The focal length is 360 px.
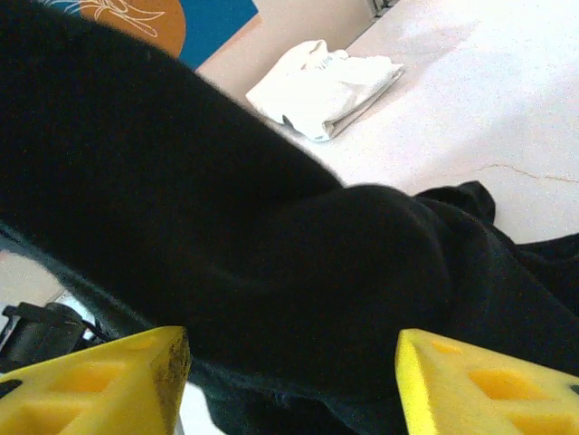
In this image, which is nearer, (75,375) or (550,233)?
(75,375)

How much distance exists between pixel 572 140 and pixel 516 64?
0.459 ft

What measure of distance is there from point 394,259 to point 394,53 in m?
0.550

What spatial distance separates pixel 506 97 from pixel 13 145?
0.448 meters

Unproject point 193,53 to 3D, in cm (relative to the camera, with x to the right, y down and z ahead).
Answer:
(-16.4, -28.5, 61.3)

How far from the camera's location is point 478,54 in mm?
455

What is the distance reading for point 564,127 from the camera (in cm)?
33.0

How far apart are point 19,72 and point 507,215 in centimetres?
34.5

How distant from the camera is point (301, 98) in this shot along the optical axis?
524 mm

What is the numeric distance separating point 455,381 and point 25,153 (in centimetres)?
10.4

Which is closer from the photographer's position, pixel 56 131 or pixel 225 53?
pixel 56 131

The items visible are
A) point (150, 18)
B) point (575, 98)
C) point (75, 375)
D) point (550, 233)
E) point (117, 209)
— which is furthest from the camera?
point (150, 18)

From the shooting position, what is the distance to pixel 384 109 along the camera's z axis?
49.1cm

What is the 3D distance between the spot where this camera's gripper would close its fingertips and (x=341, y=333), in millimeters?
15

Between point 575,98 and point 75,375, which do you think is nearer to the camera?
point 75,375

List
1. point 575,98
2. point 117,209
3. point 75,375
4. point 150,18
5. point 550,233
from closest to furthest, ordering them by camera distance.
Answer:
point 75,375 < point 117,209 < point 550,233 < point 575,98 < point 150,18

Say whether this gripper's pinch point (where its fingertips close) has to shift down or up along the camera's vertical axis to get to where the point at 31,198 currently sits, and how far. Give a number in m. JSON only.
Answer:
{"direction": "up", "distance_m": 0.038}

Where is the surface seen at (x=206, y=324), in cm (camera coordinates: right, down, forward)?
(-2.2, 2.9, 9.5)

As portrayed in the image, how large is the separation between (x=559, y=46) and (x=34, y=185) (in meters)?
0.509

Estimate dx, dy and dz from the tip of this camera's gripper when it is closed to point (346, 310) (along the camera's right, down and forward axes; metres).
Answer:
(0.015, -0.007, 0.007)

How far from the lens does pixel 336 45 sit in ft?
2.419

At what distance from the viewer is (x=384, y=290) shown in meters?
0.103

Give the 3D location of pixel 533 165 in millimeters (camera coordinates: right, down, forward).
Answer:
(227, -48, 325)

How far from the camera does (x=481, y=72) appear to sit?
1.416 ft

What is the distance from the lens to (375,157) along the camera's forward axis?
44.2 centimetres

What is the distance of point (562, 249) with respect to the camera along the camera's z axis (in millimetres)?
260

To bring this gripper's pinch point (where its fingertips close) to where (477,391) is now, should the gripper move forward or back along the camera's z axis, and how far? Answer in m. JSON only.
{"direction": "back", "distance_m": 0.032}
